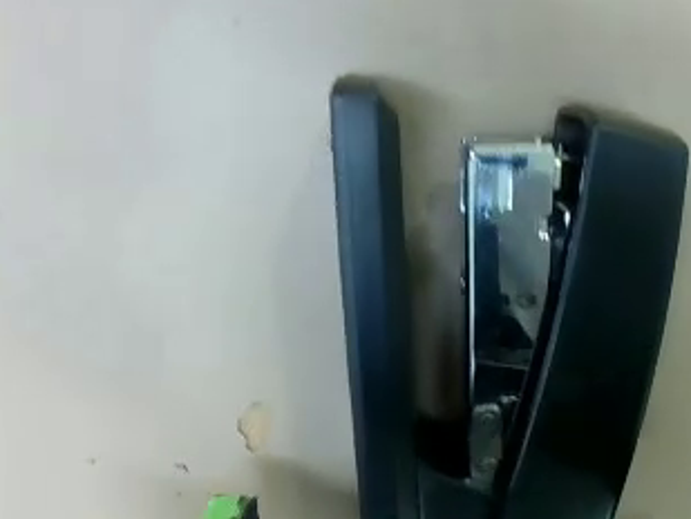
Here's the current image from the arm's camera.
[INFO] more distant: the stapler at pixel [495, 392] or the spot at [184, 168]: The spot at [184, 168]
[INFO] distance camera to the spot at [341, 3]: 142 millimetres
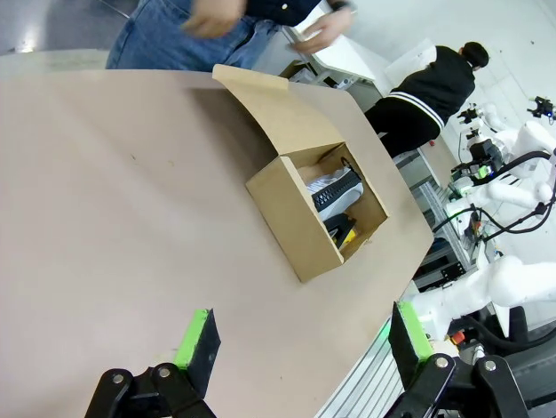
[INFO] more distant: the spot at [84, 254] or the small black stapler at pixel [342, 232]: The small black stapler at pixel [342, 232]
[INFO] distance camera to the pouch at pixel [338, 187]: 521 millimetres
